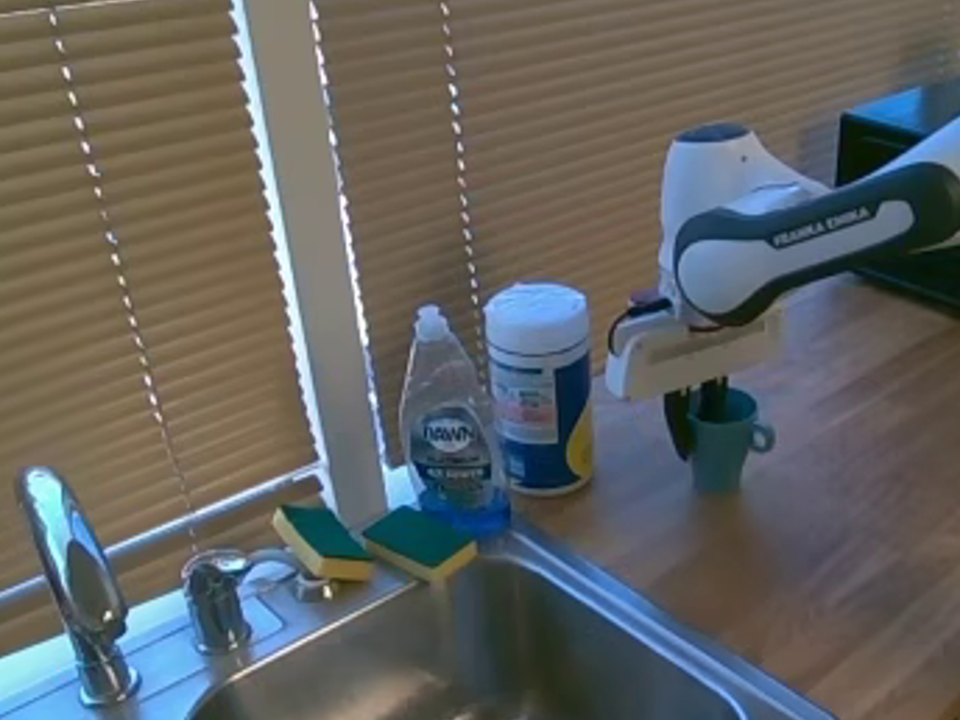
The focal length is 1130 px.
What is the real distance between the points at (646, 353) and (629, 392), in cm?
4.2
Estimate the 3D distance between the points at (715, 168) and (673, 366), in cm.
20.4
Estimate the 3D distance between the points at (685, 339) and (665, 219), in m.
0.122
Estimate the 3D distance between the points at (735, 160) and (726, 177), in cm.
1.6
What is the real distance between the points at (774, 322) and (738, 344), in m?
0.046
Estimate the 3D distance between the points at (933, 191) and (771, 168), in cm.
20.8
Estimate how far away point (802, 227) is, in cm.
86.5
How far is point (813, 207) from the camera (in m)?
0.859
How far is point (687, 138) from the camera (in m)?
0.998
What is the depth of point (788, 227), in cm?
87.1
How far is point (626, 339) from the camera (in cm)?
106.2
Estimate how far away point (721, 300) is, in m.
0.920
